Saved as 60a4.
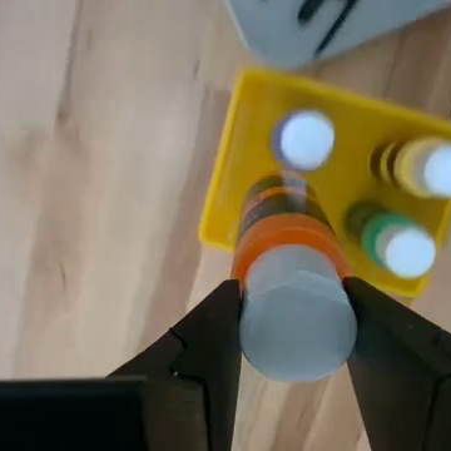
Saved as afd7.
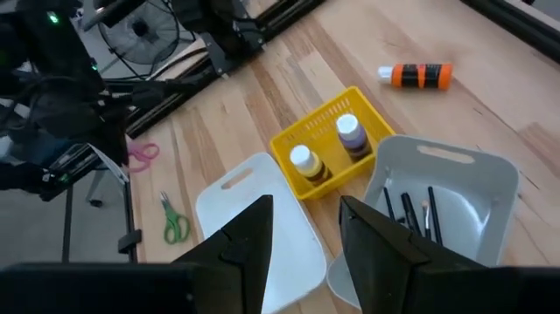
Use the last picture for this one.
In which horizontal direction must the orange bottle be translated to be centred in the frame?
Left.
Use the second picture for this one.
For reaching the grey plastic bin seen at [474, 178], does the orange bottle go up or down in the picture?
Down.
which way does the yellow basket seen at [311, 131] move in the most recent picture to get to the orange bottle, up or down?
Up.
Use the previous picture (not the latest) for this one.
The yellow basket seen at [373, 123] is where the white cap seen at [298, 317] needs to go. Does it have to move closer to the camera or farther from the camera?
Farther.
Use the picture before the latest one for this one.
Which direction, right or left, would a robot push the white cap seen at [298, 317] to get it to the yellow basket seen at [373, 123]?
Right.
